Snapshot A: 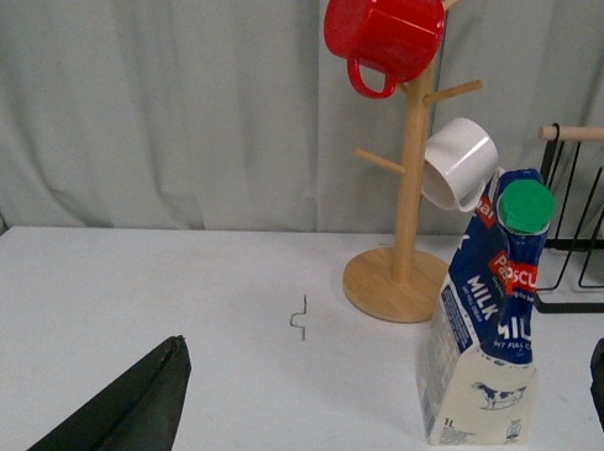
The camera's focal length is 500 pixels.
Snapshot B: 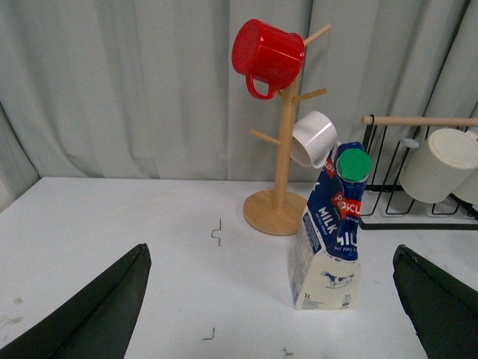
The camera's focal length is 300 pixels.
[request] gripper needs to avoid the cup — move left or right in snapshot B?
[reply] left
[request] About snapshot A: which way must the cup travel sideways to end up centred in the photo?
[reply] left
